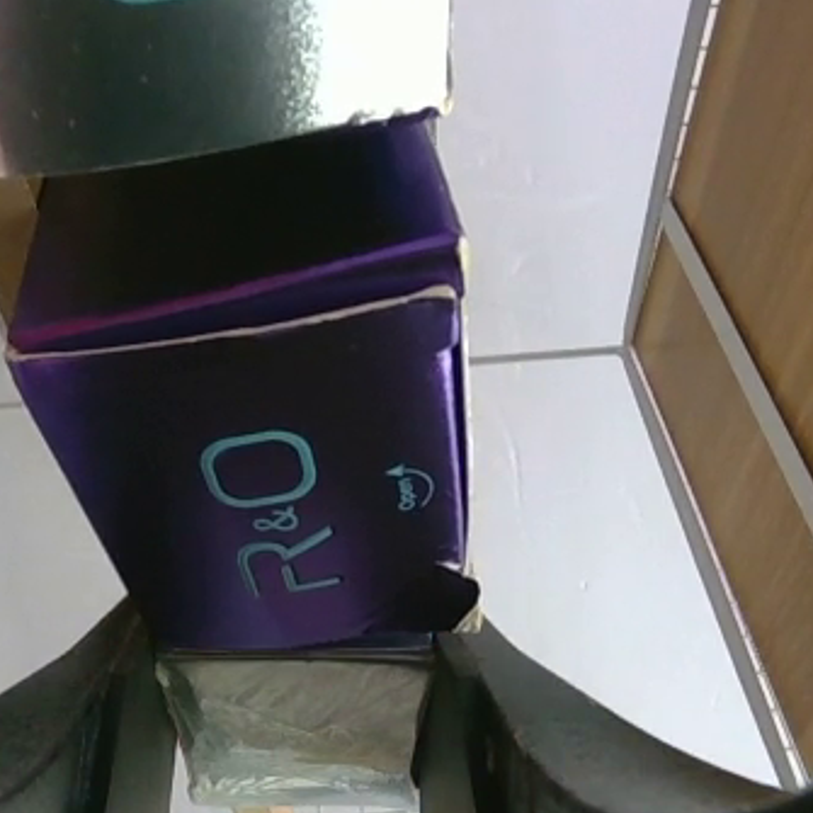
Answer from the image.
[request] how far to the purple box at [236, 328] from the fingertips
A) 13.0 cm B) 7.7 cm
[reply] B
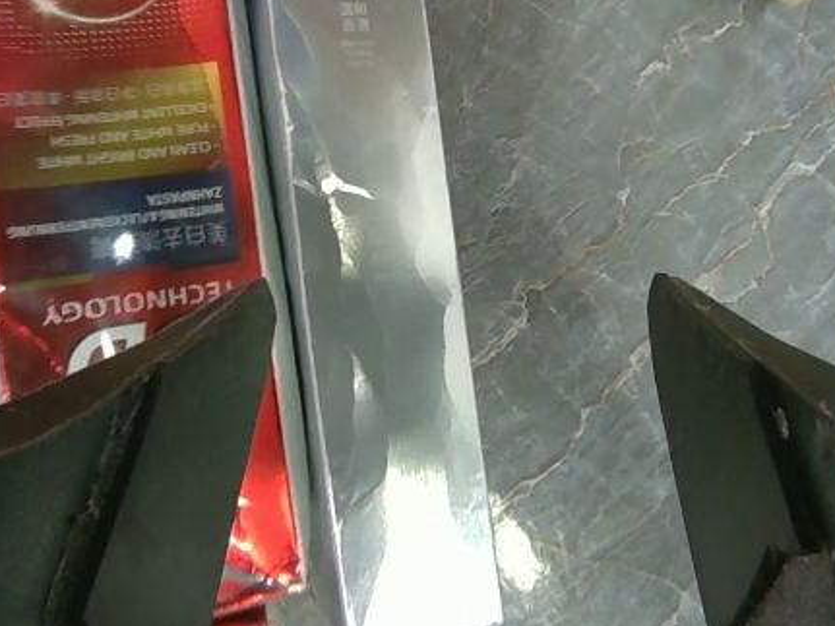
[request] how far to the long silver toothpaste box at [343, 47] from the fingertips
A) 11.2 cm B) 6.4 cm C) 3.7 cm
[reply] B
